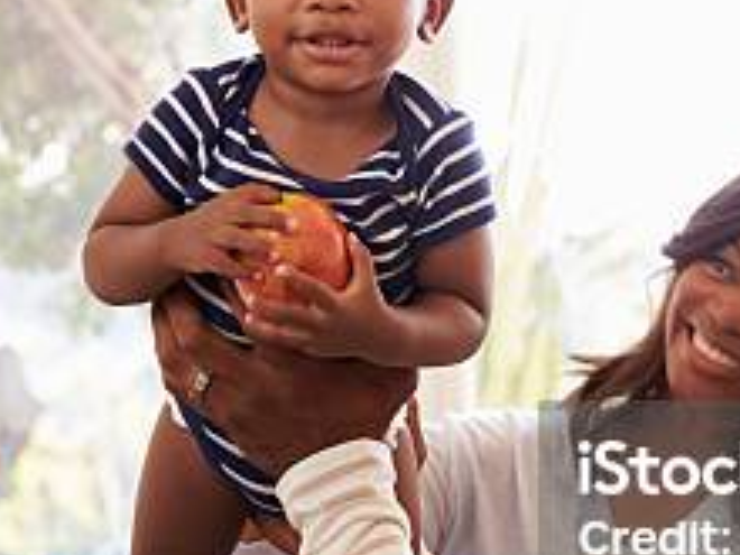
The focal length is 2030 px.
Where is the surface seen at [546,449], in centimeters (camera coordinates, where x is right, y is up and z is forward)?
(19, -19, 221)

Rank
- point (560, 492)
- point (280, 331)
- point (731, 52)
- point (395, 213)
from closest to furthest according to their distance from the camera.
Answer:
1. point (280, 331)
2. point (395, 213)
3. point (560, 492)
4. point (731, 52)

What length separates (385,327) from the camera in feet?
4.35

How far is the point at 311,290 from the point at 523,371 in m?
2.33

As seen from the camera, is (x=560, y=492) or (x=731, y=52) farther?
(x=731, y=52)

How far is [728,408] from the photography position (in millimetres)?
2023

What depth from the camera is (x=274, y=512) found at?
1.56 m

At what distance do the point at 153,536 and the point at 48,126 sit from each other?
2379mm

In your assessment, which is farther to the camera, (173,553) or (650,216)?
(650,216)

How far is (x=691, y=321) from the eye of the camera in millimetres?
1991

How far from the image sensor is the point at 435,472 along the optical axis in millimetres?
2179

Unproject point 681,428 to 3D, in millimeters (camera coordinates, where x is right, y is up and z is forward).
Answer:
(317, -154, 2070)

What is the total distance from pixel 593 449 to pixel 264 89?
0.77 meters

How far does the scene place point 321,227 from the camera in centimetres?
132

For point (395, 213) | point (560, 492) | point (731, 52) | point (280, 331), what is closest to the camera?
point (280, 331)

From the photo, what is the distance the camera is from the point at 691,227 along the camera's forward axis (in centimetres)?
204

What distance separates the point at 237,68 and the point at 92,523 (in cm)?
245

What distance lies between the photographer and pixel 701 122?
3.48 metres

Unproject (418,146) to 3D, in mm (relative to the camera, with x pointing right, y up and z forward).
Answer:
(37, 100, 1544)

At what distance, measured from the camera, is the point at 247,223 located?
135cm

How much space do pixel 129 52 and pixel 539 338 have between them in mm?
969

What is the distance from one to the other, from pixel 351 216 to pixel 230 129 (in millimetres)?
128

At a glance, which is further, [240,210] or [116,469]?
[116,469]
